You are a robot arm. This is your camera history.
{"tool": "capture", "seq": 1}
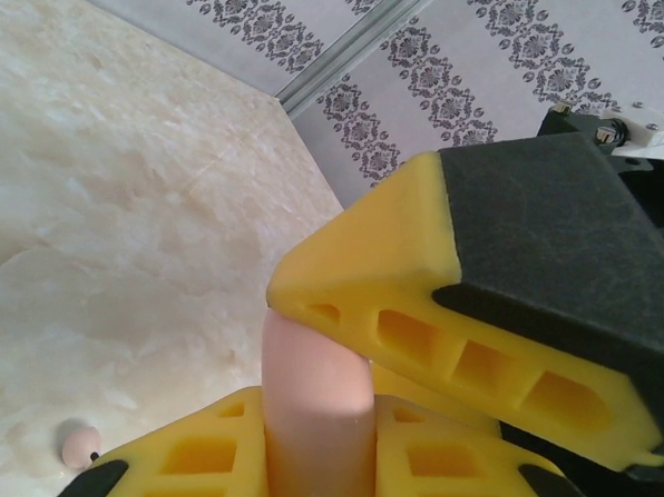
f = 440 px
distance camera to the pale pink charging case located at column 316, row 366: 7 cm
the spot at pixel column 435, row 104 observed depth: 67 cm
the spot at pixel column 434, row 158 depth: 8 cm
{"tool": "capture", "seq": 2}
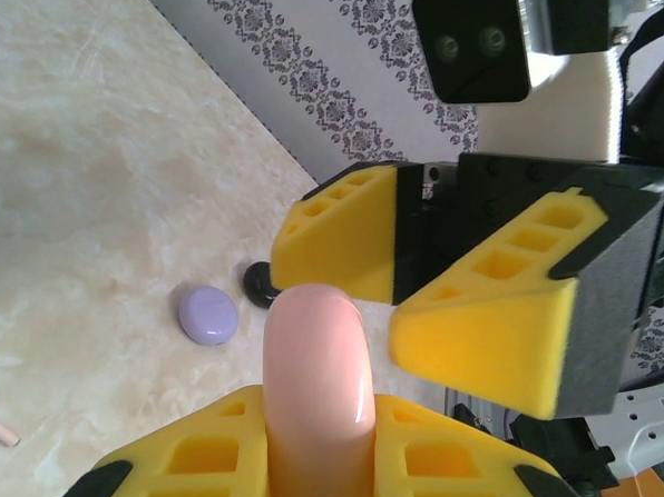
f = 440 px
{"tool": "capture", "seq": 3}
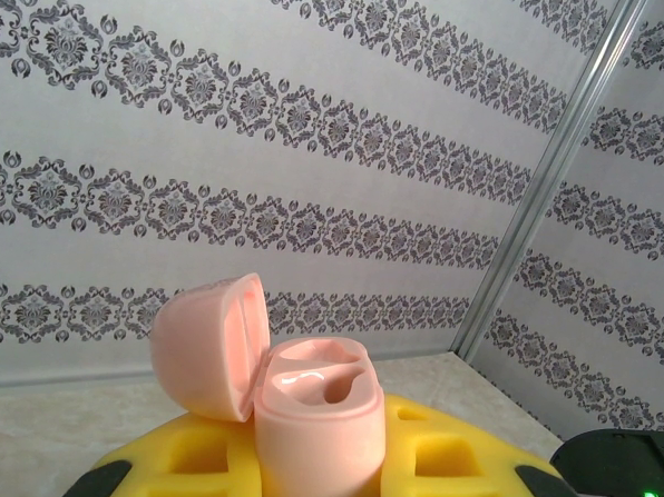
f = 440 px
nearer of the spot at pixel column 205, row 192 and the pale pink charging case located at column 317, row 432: the pale pink charging case located at column 317, row 432
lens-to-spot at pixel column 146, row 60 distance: 41 cm
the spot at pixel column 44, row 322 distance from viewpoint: 45 cm
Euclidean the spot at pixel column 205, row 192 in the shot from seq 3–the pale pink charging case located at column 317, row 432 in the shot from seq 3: 46 cm
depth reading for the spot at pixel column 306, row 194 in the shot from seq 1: 57 cm
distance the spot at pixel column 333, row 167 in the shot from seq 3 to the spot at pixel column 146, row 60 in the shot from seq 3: 25 cm
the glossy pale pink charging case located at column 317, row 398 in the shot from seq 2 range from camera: 7 cm
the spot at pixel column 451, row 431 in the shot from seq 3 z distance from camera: 7 cm
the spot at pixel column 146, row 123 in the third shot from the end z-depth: 36 cm
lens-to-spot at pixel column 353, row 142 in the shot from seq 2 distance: 68 cm
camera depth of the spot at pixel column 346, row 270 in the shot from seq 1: 7 cm
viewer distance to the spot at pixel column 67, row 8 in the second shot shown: 46 cm
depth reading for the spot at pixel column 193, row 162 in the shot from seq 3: 47 cm
